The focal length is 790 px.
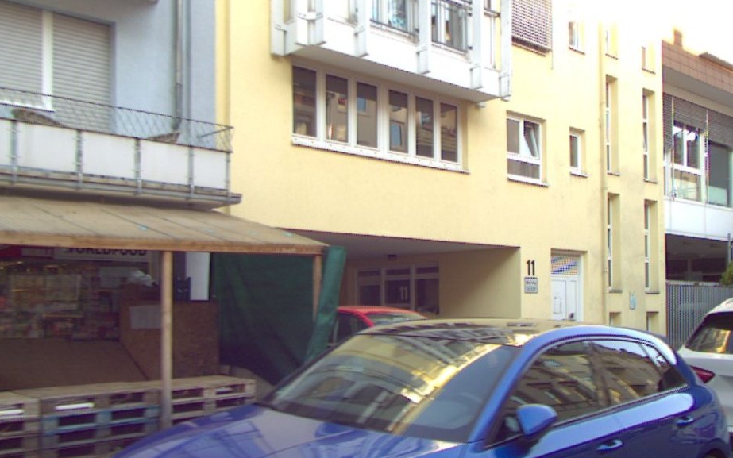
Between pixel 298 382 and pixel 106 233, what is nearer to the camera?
pixel 298 382

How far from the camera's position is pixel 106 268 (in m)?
10.9

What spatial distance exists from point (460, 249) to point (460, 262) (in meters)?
0.27

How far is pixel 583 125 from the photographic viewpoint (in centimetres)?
1888

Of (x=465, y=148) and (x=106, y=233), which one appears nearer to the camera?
(x=106, y=233)

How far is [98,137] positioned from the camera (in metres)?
9.53

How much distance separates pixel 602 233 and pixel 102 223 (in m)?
13.8

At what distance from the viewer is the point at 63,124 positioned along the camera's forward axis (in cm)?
1044

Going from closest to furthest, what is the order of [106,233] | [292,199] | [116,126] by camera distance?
[106,233] → [116,126] → [292,199]

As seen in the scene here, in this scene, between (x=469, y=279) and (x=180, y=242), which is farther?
(x=469, y=279)

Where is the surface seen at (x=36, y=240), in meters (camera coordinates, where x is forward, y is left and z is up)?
(6.95, 2.96, -0.10)

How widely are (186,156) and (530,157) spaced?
8.74 meters

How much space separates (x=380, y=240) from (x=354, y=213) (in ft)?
7.24

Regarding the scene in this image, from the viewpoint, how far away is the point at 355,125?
14.0m

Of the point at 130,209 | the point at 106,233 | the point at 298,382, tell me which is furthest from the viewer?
the point at 130,209

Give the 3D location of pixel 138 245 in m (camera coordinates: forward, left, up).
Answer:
(7.64, 2.24, -0.16)

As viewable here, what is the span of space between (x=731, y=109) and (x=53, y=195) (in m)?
23.0

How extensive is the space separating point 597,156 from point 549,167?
198cm

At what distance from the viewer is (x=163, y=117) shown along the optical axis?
439 inches

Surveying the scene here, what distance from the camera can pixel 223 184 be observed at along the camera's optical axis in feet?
35.1

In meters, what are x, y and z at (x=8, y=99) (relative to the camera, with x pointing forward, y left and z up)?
(9.76, 4.47, 1.55)

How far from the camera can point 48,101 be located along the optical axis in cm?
1033

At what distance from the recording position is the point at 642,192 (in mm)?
20523
